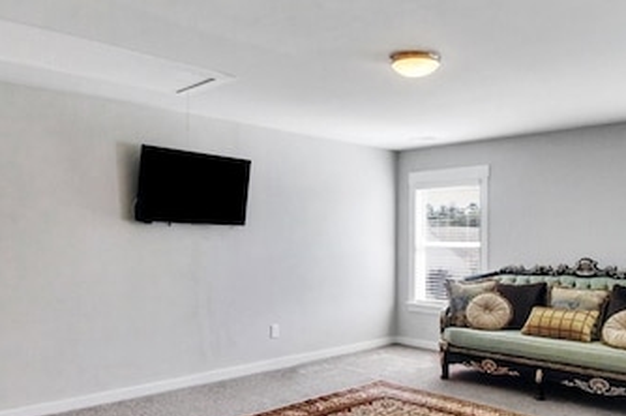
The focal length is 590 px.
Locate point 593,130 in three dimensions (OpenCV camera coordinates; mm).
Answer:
(2616, -720, 5394)

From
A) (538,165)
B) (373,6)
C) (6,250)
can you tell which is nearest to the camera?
(373,6)

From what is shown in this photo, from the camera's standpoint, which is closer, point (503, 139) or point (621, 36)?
point (621, 36)

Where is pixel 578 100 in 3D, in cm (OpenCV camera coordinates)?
(201, -81, 440)

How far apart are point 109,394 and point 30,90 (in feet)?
7.63

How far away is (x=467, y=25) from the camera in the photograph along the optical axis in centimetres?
293

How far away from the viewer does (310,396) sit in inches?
185

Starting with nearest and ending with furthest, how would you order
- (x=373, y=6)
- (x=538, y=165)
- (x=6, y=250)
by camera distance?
(x=373, y=6) → (x=6, y=250) → (x=538, y=165)

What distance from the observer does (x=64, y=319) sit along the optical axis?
14.4ft

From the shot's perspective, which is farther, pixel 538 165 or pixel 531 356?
pixel 538 165

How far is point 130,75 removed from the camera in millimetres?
4060

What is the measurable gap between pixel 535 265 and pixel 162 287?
11.7 ft

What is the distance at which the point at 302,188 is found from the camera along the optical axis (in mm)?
6060

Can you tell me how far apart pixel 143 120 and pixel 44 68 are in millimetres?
1086

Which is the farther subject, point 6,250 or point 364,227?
point 364,227

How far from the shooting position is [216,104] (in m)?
4.82

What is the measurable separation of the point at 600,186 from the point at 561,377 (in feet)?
6.21

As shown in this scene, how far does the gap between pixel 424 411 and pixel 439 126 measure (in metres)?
2.62

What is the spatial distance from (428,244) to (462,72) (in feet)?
11.2

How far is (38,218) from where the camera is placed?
4313 millimetres

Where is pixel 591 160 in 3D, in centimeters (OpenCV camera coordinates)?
(260, -44, 538)

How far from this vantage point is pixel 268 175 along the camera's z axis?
226 inches

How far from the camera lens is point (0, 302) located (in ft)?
13.5
